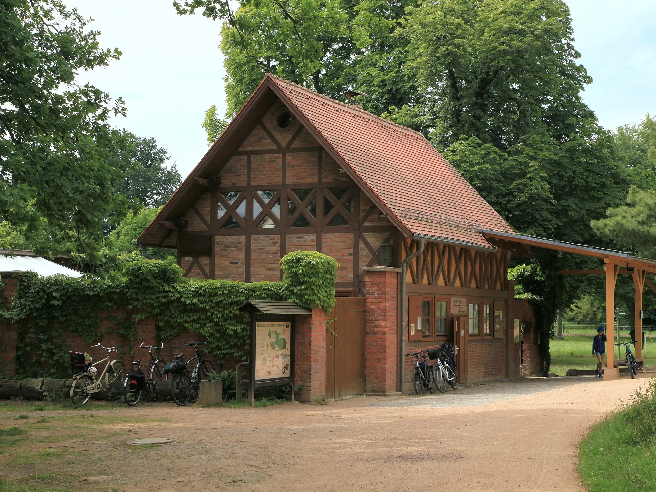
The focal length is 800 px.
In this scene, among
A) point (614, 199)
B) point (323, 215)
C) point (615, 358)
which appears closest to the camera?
point (323, 215)

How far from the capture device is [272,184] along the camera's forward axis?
20.2m

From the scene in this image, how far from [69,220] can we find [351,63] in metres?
25.3

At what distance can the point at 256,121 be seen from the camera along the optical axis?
66.7 ft

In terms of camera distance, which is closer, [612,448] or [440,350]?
[612,448]

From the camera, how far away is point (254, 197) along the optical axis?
67.3ft

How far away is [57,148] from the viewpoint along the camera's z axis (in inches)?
491

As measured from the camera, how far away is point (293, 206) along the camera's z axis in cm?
2001

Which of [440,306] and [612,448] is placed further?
[440,306]

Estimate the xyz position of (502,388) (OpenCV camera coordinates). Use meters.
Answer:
(4.61, 3.74, 21.17)

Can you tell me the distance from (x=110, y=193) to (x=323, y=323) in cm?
555

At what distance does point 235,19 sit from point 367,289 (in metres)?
6.90

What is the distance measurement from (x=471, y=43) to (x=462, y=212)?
30.6 feet

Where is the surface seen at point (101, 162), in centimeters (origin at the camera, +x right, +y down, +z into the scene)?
(-363, -134, 1284)

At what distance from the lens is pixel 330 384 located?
16.8 metres

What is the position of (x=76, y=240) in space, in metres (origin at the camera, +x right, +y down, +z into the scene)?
(-4.24, -0.09, 13.54)

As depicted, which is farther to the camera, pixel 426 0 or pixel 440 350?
pixel 426 0

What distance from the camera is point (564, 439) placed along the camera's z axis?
10944 millimetres

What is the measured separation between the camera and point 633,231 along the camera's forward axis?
2134cm

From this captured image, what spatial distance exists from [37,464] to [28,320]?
9452 millimetres

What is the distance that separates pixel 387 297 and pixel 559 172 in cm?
1389

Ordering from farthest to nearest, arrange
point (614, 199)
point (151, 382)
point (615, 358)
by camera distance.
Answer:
point (615, 358) → point (614, 199) → point (151, 382)

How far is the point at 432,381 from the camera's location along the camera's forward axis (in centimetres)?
1945
